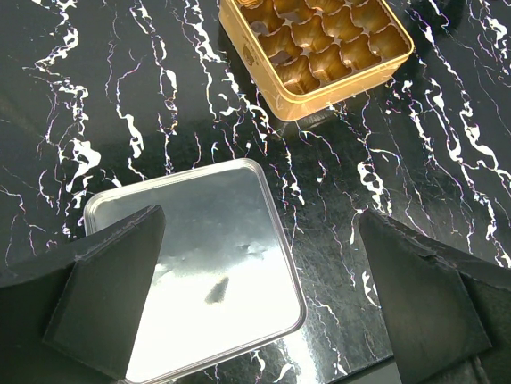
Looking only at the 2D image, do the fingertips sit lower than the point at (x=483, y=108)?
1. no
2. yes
2.
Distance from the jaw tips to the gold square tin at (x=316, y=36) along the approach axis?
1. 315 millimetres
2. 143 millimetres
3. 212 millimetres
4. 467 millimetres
1.
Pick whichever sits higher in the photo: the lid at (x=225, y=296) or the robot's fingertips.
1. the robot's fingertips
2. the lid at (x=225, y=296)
1.
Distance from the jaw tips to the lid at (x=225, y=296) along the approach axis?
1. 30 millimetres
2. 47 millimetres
2.
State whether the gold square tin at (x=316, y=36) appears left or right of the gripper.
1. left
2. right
2.
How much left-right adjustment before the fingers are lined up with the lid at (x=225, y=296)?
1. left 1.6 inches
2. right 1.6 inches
1.
